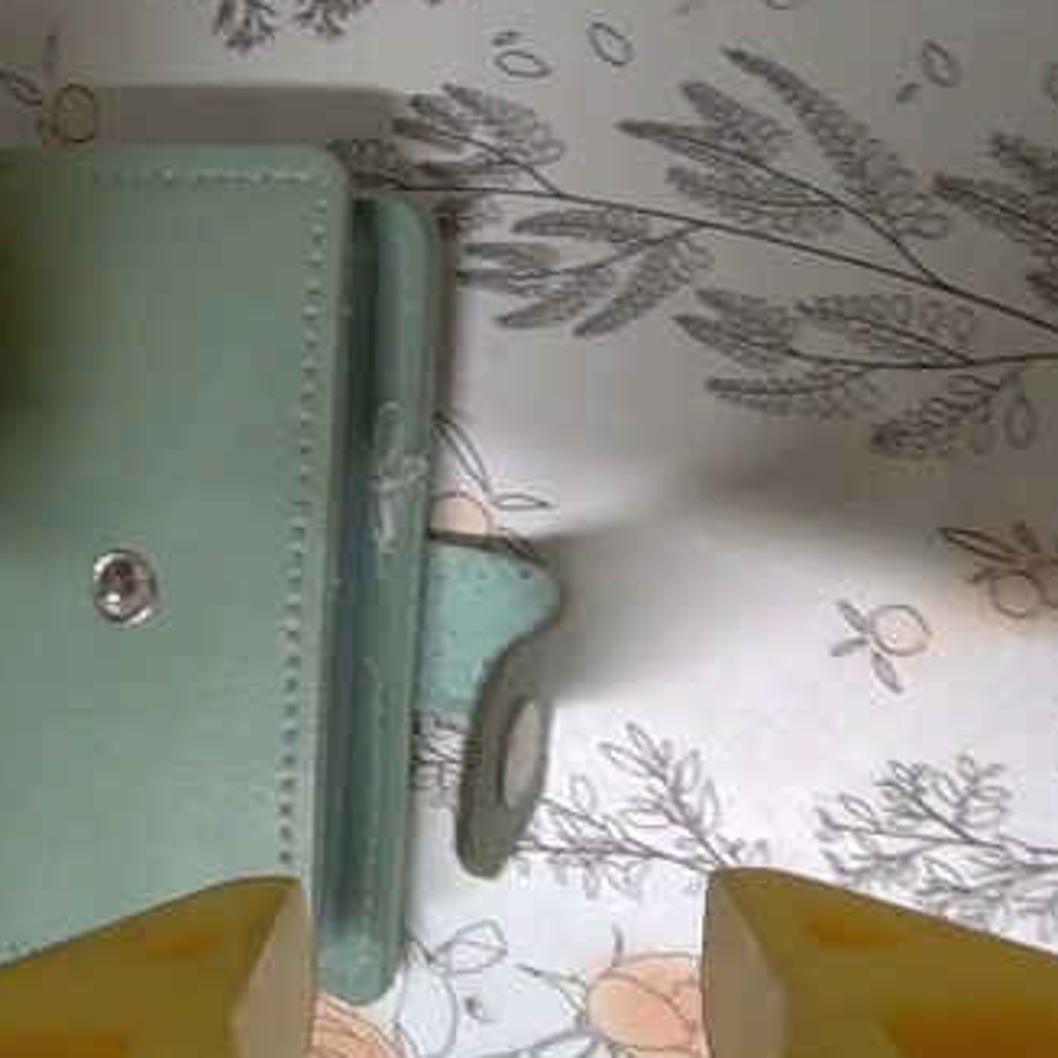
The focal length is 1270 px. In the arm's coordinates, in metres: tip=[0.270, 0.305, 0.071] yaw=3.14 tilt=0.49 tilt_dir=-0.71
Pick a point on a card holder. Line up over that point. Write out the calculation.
Card holder: pixel (143, 483)
Where the gripper would land: (689, 693)
Offset right in the picture ~ -0.059 m
Offset up in the picture ~ 0.026 m
Picture right, in the arm's axes = (cos(yaw), sin(yaw)) = (cos(3.14), sin(3.14)) = (-1.000, 0.002)
Picture up, in the arm's axes = (-sin(yaw), cos(yaw)) = (-0.002, -1.000)
Move = offset right * picture right + offset up * picture up = -0.059 * (-1.000, 0.002) + 0.026 * (-0.002, -1.000) = (0.059, -0.026) m
Target = tip + move = (0.270, 0.305) + (0.059, -0.026) = (0.329, 0.279) m
Distance to move = sqrt(0.059**2 + (-0.026)**2) = 0.064 m
Already lined up (within 0.02 m)? 0.064 >= 0.02, so no
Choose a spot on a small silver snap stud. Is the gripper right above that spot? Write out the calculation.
Small silver snap stud: pixel (124, 590)
Where the gripper would land: (689, 693)
Offset right in the picture ~ -0.063 m
Offset up in the picture ~ 0.013 m
Picture right, in the arm's axes = (cos(yaw), sin(yaw)) = (cos(3.14), sin(3.14)) = (-1.000, 0.002)
Picture up, in the arm's axes = (-sin(yaw), cos(yaw)) = (-0.002, -1.000)
Move = offset right * picture right + offset up * picture up = -0.063 * (-1.000, 0.002) + 0.013 * (-0.002, -1.000) = (0.063, -0.013) m
Target = tip + move = (0.270, 0.305) + (0.063, -0.013) = (0.333, 0.292) m
Distance to move = sqrt(0.063**2 + (-0.013)**2) = 0.064 m
Lined up (within 0.02 m)? 0.064 >= 0.02, so no
